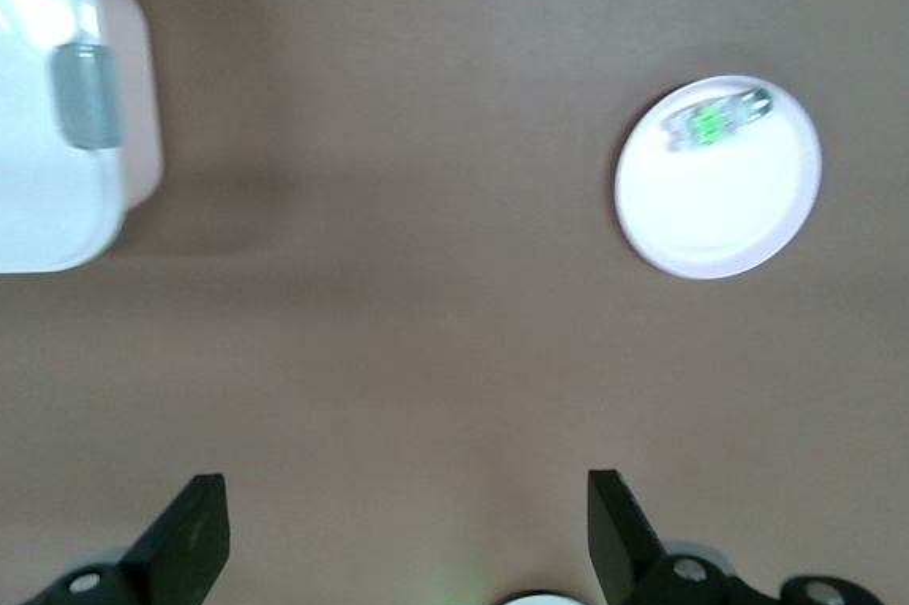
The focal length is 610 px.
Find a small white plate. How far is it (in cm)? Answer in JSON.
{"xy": [705, 212], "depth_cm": 57.6}
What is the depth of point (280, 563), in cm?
67.9
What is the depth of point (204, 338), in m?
0.605
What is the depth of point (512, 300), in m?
0.600
